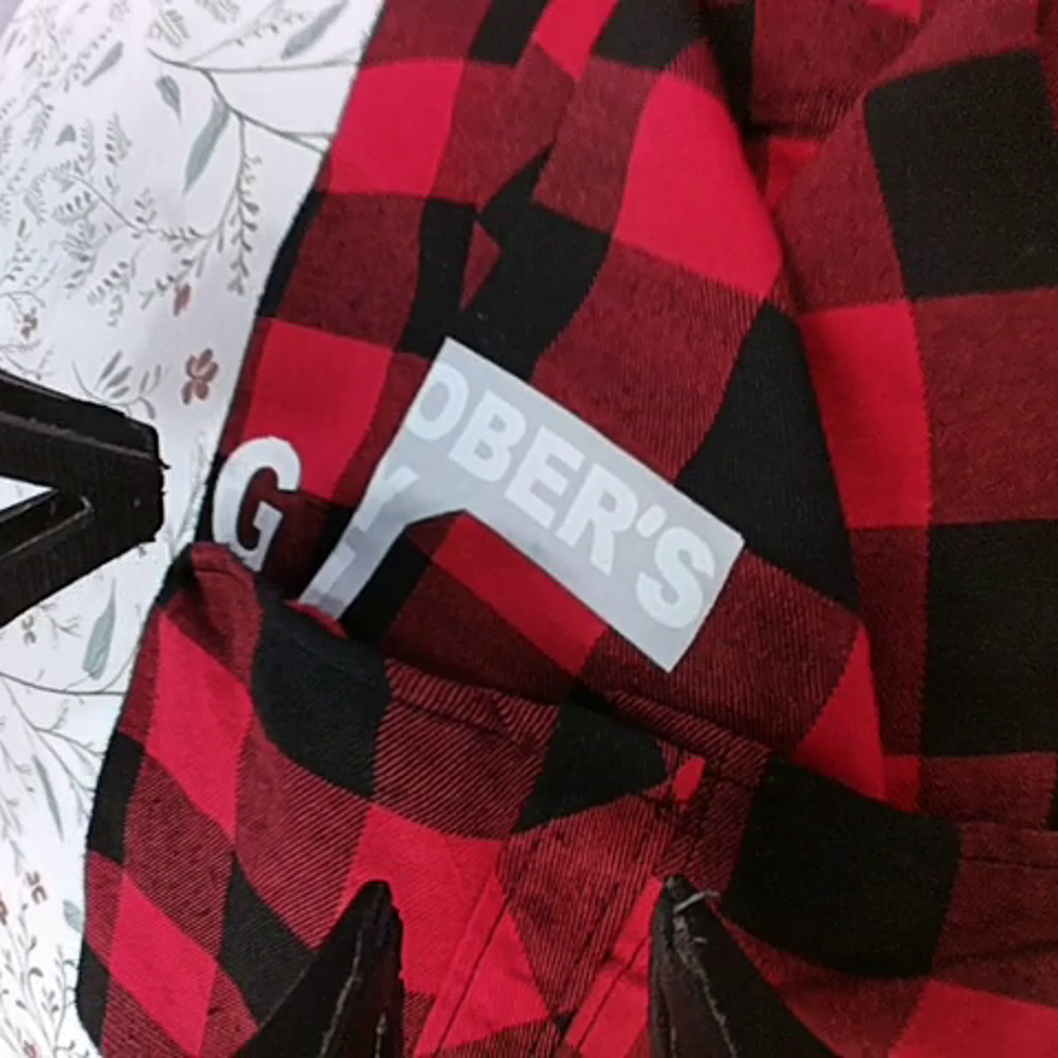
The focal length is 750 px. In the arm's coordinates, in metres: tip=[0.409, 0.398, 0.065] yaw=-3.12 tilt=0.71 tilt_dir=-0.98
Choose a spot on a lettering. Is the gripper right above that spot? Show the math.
Lettering: at (554, 519)
Going straight down, the gripper lands at: (584, 860)
Offset right in the image ≈ -0.008 m
Offset up in the image ≈ 0.059 m
Image right, in the arm's axes = (cos(yaw), sin(yaw)) = (cos(-3.12), sin(-3.12)) = (-1.000, -0.022)
Image up, in the arm's axes = (-sin(yaw), cos(yaw)) = (0.022, -1.000)
Move = offset right × image right + offset up × image up = -0.008 × (-1.000, -0.022) + 0.059 × (0.022, -1.000) = (0.009, -0.059) m
Target = tip + move = (0.409, 0.398) + (0.009, -0.059) = (0.418, 0.339) m
Distance to move = √(0.009² + (-0.059)²) = 0.060 m
Lined up (within 0.02 m)? 0.060 ≥ 0.02, so no
